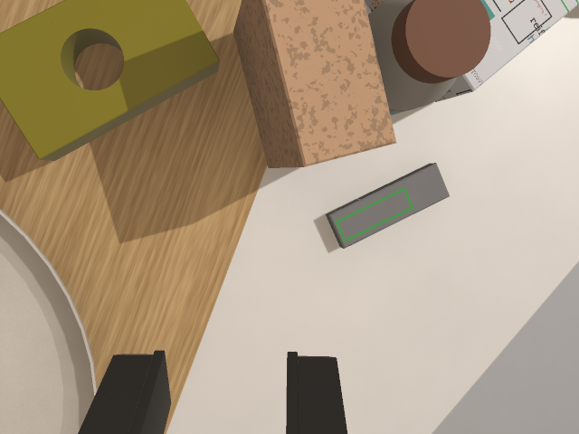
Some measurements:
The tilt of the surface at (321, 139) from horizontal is 0 degrees.
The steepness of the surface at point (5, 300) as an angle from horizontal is 0 degrees.
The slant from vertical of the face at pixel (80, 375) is 62 degrees.
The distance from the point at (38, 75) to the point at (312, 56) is 12.2 centimetres.
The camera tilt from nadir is 11 degrees.
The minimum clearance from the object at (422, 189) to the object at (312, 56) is 2.8 centimetres.
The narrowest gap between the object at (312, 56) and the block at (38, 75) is 1.2 centimetres.
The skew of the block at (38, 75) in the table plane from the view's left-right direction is 30 degrees.
